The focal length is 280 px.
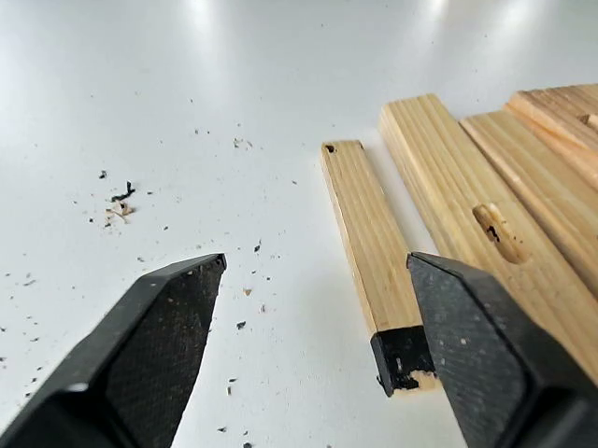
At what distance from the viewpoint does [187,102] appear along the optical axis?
0.637 ft

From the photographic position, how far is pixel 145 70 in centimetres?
21.8

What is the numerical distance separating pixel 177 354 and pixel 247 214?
3.21 inches

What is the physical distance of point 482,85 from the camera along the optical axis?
0.731 feet

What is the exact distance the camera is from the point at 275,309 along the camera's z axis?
0.113 m

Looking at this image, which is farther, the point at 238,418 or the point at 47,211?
the point at 47,211

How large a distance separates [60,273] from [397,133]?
176mm

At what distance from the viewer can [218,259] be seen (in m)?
0.095

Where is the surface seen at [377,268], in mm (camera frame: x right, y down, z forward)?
(29, 11, 118)

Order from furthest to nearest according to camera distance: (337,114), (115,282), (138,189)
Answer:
(337,114) > (138,189) > (115,282)

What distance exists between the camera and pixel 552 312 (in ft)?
0.328

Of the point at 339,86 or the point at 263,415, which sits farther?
the point at 339,86

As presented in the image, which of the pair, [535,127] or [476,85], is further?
[476,85]

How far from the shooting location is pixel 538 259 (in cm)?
11.2

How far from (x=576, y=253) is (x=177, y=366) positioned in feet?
0.490

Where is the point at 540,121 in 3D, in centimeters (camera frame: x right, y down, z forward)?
(13.0, -6.8, 15.9)

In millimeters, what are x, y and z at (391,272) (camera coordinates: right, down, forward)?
(34, 12, 118)

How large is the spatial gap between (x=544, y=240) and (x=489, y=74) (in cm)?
19.0

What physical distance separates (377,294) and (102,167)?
0.518ft

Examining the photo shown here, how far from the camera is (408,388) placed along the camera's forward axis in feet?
0.306

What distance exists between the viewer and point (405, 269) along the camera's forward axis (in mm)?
119

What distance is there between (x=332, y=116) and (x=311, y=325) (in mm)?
144

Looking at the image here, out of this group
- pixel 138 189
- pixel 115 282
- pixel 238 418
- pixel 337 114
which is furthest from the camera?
pixel 337 114
